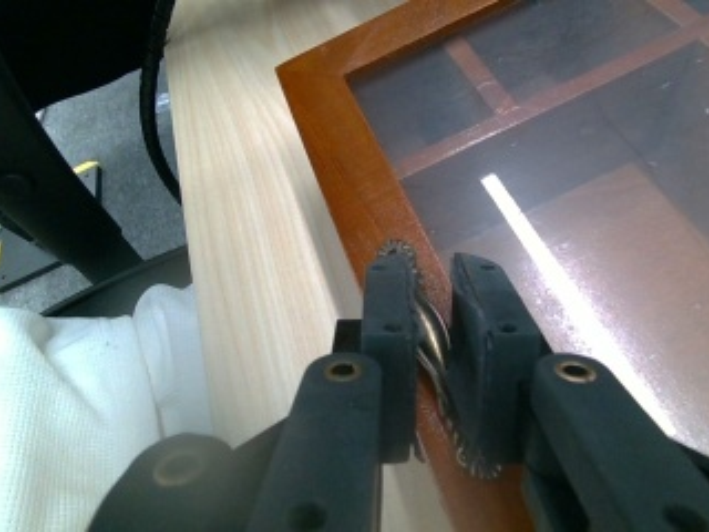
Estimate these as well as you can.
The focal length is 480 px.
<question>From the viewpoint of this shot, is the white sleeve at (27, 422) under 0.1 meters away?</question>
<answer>nope</answer>
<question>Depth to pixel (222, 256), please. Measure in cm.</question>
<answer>23.3 centimeters</answer>
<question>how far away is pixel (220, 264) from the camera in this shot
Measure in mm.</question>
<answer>230 millimeters</answer>
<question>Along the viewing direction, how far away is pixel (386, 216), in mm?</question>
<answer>142 millimeters</answer>
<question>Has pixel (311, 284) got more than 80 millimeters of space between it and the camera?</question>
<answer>yep</answer>
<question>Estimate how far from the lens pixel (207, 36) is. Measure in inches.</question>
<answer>13.2 inches</answer>
